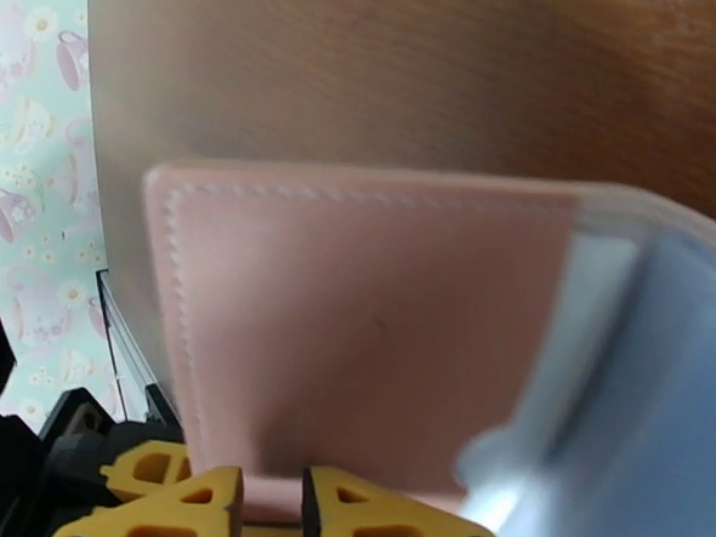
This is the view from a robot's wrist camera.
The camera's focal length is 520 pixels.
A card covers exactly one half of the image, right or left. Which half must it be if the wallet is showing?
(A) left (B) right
A
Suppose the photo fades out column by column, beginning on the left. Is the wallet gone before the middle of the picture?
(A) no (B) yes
A
